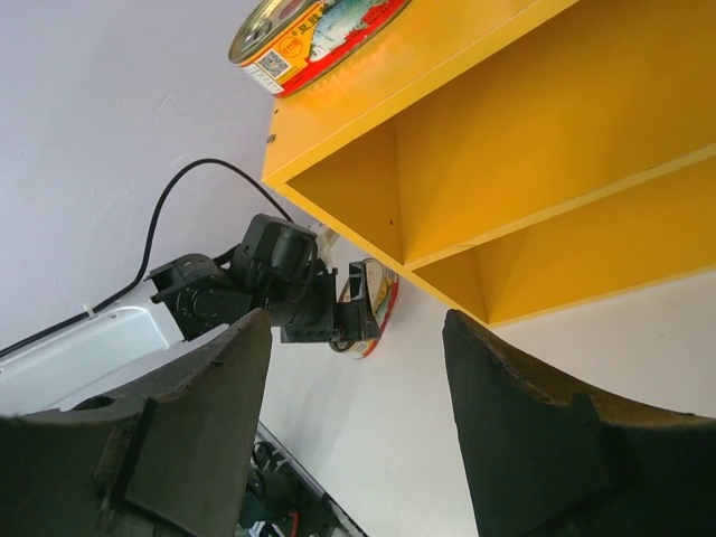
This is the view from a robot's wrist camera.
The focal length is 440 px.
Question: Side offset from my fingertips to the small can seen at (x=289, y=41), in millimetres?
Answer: Left by 45 mm

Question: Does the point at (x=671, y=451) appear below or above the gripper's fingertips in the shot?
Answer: Below

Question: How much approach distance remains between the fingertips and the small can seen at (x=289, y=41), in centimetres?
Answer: 21.8 cm

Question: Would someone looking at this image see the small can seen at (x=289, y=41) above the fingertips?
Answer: Yes

